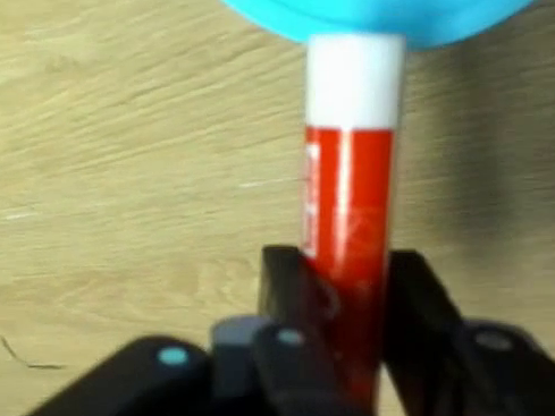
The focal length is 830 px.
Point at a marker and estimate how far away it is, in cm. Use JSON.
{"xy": [354, 61], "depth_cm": 14.7}
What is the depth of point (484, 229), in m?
0.301
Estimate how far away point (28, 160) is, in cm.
34.9
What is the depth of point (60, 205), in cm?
36.0
